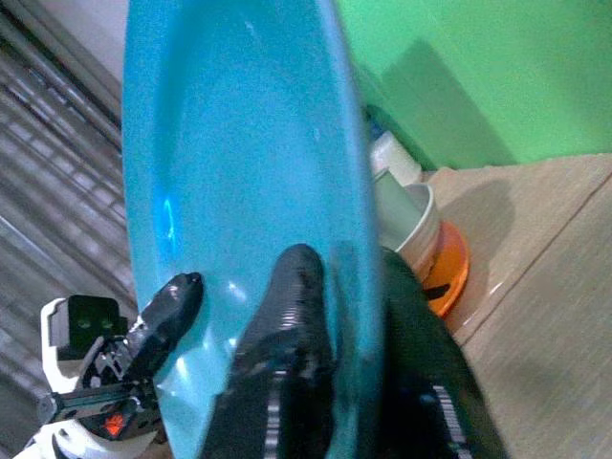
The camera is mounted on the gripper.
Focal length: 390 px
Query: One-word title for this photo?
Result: Gripping
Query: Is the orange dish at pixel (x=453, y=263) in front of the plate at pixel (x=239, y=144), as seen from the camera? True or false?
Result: false
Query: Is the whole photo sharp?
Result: No, it's somewhat blurry and grainy
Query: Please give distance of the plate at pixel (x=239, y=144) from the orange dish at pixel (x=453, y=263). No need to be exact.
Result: 289 mm
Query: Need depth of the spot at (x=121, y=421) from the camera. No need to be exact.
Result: 229 mm
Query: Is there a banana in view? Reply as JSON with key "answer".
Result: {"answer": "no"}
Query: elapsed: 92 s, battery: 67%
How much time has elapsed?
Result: 92 s
